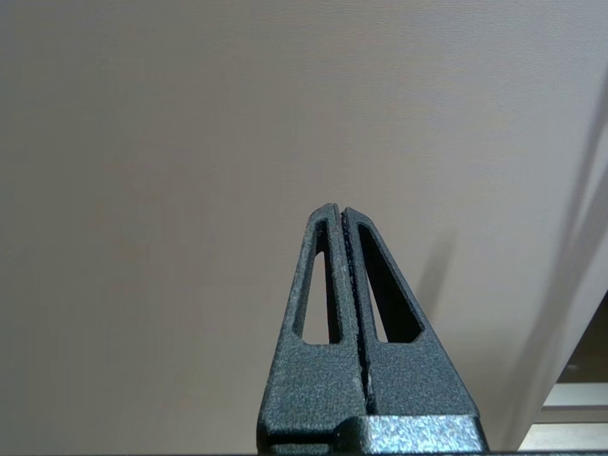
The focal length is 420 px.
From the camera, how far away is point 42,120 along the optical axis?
0.369 m

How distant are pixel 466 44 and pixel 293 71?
14.5 cm

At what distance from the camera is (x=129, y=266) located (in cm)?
46.1

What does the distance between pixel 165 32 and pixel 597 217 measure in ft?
1.530

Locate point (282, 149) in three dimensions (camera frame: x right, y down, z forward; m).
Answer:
(-0.021, -0.074, 0.393)

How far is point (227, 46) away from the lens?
34.3cm

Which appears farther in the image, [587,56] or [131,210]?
[131,210]

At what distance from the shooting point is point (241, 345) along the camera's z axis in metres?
0.537

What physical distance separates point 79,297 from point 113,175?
0.574ft

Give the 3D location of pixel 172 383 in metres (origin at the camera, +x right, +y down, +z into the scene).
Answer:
(-0.184, 0.218, 0.576)

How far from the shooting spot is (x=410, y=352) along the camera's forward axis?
0.269 feet

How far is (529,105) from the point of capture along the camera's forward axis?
378 millimetres

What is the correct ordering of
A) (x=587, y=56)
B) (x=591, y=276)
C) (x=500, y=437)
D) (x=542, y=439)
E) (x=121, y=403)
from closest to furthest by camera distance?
(x=587, y=56) → (x=591, y=276) → (x=121, y=403) → (x=500, y=437) → (x=542, y=439)

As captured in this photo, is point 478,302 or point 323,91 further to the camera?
point 478,302

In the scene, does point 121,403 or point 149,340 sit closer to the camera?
point 149,340

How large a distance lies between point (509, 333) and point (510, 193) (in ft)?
0.717

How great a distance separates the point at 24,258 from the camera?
1.477 ft

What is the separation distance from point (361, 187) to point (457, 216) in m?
0.110

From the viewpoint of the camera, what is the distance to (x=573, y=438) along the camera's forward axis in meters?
0.811

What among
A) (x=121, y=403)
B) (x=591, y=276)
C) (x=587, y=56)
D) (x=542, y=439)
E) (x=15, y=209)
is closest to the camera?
(x=587, y=56)

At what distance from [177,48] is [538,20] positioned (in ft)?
0.970

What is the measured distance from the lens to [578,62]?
35.8cm

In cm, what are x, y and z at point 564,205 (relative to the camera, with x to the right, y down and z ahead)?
(27.4, -2.4, 43.7)
